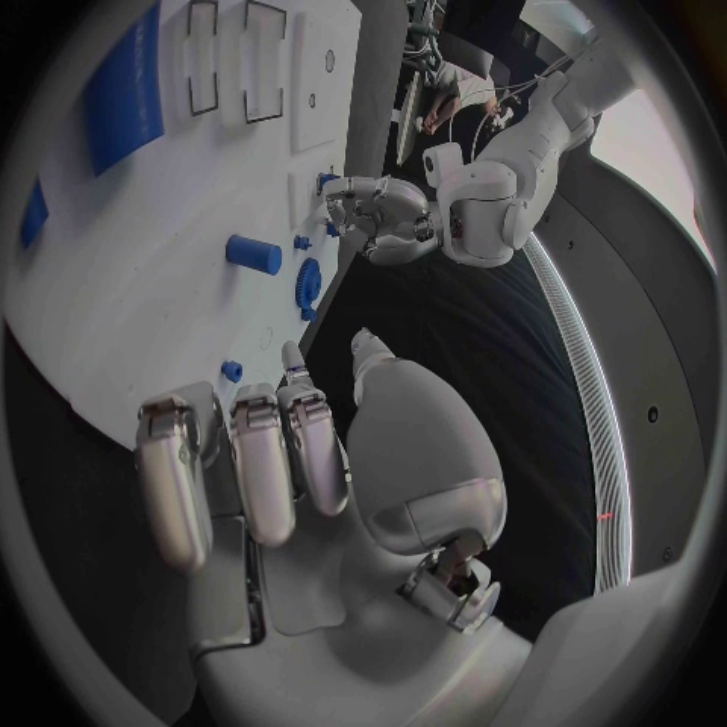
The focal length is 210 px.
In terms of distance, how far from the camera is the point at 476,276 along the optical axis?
50.06 inches

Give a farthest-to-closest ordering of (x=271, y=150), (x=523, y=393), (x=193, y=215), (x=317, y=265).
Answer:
(x=523, y=393) > (x=317, y=265) > (x=271, y=150) > (x=193, y=215)

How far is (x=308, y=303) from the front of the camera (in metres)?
0.29

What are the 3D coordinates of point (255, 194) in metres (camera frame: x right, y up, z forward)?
(-0.077, 0.102, 0.124)

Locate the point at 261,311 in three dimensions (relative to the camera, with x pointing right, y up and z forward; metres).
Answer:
(-0.094, 0.040, 0.186)

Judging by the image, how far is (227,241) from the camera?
4.40 inches

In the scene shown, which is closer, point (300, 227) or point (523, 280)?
point (300, 227)

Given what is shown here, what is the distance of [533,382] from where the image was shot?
93.8 centimetres

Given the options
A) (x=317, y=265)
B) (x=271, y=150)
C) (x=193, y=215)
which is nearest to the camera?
(x=193, y=215)

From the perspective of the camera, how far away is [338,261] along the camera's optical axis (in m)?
0.45

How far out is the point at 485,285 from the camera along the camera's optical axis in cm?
124.4

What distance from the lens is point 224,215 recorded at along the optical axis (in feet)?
0.33

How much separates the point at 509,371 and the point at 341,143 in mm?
1145

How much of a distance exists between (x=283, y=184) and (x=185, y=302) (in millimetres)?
129

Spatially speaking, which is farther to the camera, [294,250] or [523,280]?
[523,280]

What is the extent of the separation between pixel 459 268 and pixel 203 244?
1467 millimetres

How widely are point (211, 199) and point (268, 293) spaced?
4.26 inches

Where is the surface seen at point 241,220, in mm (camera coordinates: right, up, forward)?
(-82, 81, 119)

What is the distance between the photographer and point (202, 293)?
0.10 m

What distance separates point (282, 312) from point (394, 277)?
0.95m

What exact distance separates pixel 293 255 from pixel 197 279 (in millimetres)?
144

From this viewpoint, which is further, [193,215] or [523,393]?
[523,393]

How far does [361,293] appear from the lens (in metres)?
0.99
